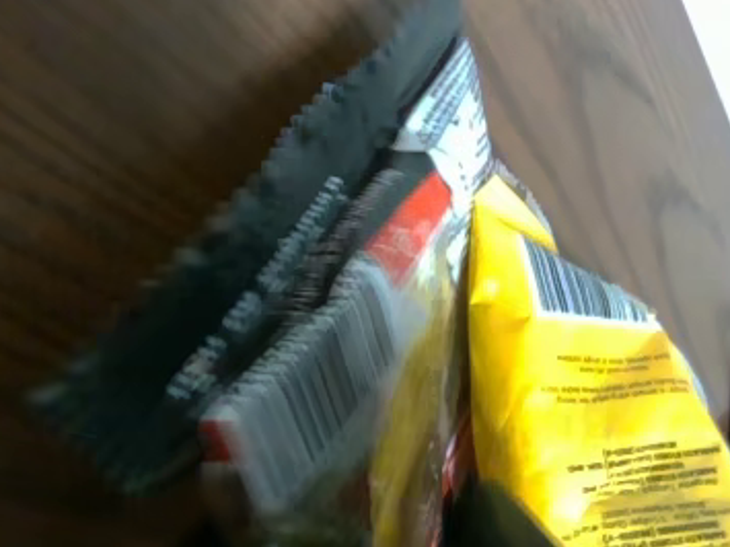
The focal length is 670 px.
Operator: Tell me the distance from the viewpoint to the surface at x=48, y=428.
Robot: 9.3 cm.
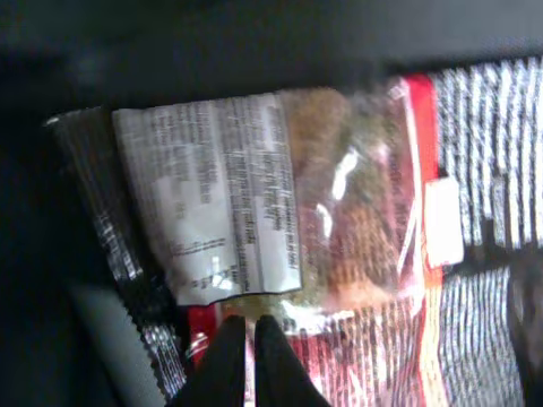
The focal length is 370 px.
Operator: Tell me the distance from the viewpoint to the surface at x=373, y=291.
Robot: 10.0 cm.
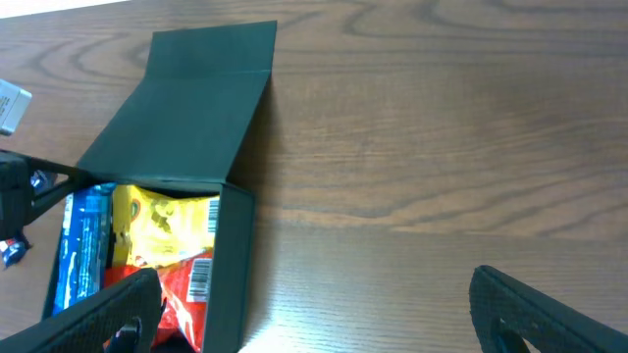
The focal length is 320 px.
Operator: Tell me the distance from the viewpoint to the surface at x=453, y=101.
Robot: 36.1 cm.
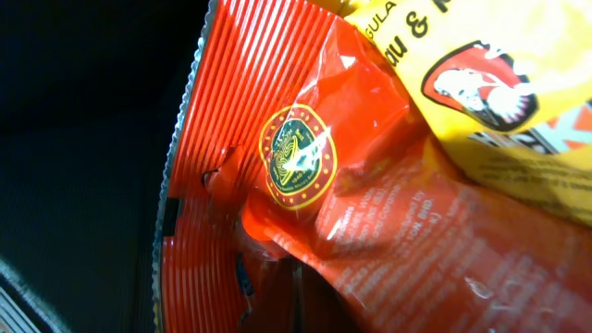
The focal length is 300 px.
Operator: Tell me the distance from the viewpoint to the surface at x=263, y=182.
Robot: 8.2 cm.
